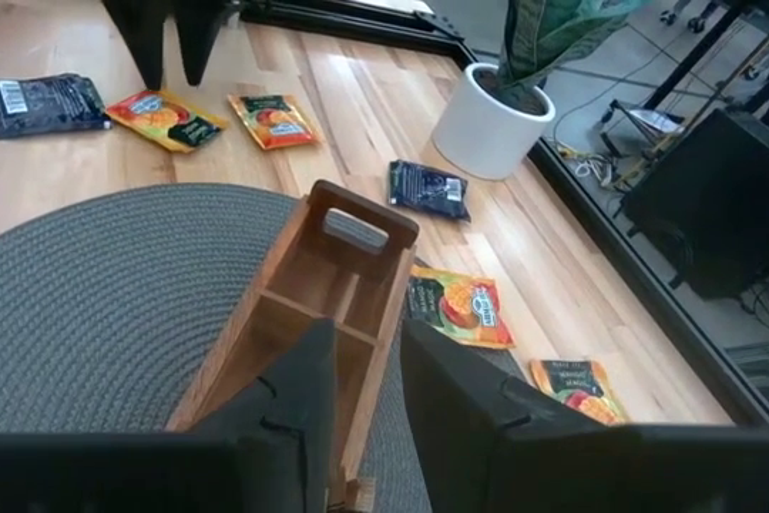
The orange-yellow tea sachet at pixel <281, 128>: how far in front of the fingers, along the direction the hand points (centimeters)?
around 32.3 centimeters
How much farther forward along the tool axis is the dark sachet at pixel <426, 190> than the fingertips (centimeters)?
around 30.7 centimeters
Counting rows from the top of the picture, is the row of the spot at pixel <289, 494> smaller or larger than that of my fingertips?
larger
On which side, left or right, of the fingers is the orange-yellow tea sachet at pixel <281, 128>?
left
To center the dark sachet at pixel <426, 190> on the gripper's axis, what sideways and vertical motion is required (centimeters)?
right by 7.4 centimeters, down by 3.0 centimeters
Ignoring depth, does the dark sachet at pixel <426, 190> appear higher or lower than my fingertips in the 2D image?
higher
